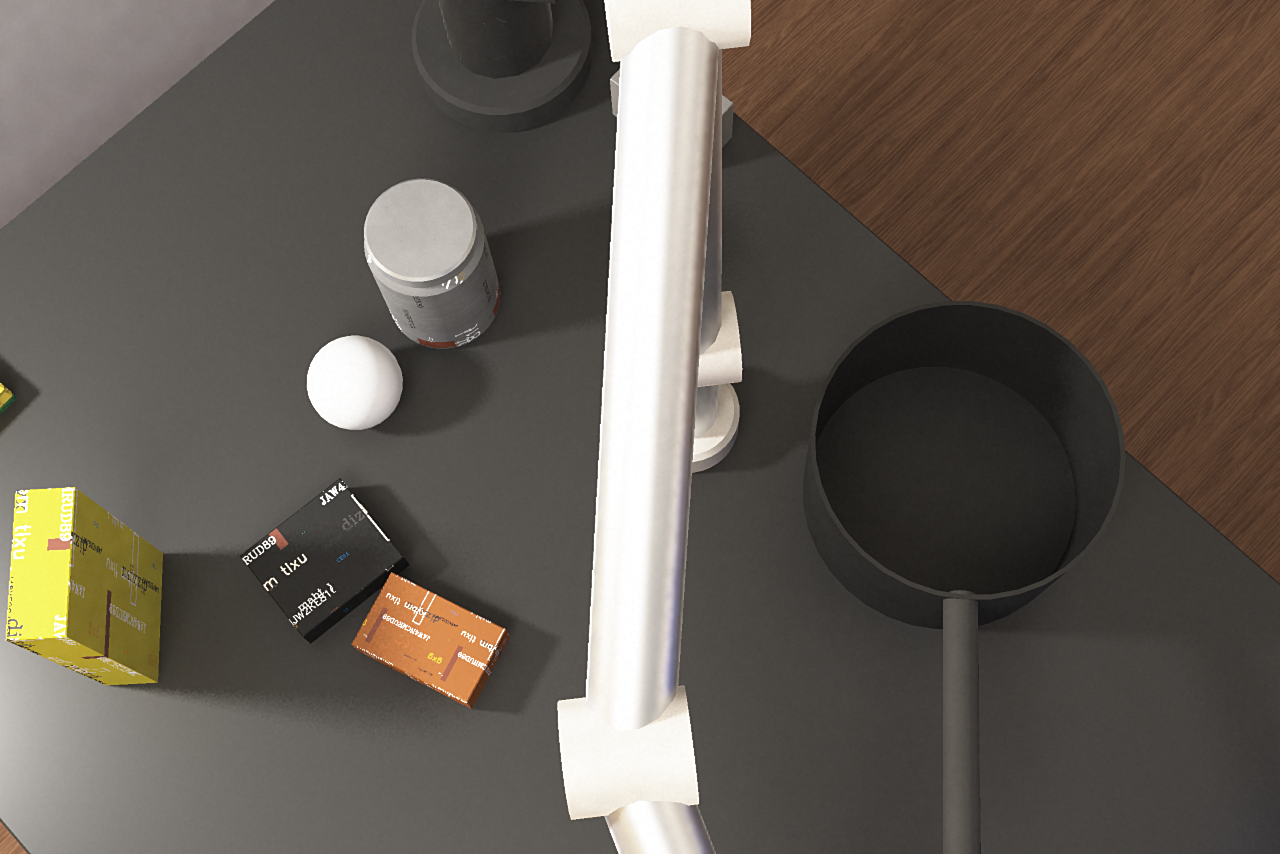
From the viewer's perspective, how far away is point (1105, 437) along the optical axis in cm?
106.0

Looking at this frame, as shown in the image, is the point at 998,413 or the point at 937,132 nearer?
the point at 998,413

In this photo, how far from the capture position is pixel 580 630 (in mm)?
1120

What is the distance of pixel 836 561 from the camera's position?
1.088 meters

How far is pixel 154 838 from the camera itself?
3.557ft

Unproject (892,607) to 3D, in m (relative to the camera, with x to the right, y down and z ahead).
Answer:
(0.169, 0.121, 1.084)

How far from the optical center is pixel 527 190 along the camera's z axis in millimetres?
1223

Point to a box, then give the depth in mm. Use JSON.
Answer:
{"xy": [324, 561], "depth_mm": 1112}

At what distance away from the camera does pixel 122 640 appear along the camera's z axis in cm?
104.8

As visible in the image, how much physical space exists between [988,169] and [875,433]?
868 millimetres

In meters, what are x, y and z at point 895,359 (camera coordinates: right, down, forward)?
(0.180, -0.048, 1.140)

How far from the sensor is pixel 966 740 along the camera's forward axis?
96.1 cm

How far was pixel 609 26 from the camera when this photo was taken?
71.2 cm

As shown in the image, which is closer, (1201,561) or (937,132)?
(1201,561)

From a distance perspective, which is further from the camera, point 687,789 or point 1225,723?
point 1225,723

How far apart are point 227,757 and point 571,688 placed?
0.238 meters

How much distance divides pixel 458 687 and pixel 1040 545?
0.413 metres

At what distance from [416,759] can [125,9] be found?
718 mm
